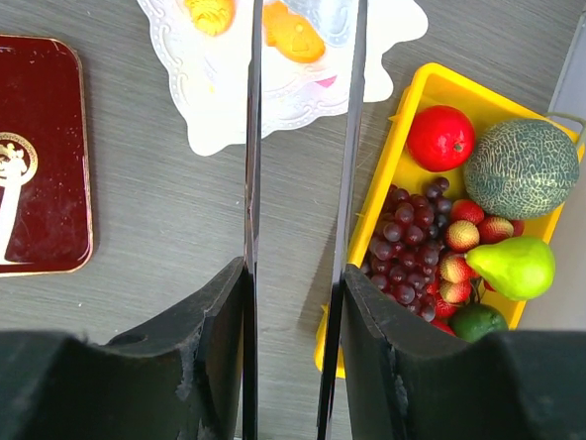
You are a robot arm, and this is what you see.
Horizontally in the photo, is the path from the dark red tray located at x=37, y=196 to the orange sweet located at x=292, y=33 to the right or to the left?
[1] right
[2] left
[1]
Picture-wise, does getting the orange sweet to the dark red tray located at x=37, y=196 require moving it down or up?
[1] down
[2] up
[1]
